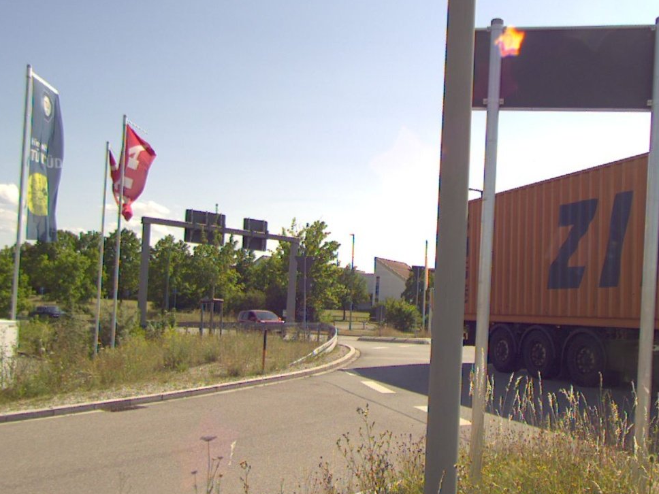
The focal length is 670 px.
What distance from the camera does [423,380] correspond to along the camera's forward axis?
1173 cm

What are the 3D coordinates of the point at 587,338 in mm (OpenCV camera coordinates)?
(4795, 1645, 12338)

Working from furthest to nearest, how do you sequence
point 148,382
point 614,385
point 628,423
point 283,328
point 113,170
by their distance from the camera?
point 283,328 → point 113,170 → point 614,385 → point 148,382 → point 628,423

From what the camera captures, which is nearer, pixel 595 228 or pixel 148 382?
pixel 148 382

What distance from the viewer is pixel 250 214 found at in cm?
4780

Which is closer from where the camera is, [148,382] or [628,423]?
[628,423]

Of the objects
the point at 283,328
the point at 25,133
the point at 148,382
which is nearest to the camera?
the point at 148,382

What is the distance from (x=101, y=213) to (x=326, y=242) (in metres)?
40.5

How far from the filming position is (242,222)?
155ft

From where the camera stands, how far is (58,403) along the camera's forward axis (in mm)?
8308

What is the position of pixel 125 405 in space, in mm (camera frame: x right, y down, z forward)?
(-2635, 1971, 8568)

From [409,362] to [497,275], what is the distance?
108 inches

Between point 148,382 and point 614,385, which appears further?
point 614,385

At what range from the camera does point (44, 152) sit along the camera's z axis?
59.1ft

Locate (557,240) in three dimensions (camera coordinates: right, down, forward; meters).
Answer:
(4.52, -0.11, 13.30)

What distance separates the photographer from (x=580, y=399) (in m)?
9.94

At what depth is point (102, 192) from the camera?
81.4 feet

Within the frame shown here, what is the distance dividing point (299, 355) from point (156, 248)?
62200 millimetres

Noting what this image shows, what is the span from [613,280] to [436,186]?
9.66 metres

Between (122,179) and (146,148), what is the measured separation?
127 cm

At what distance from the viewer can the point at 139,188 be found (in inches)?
866

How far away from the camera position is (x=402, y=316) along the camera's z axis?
7437 centimetres

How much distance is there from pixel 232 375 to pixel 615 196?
7.38 m
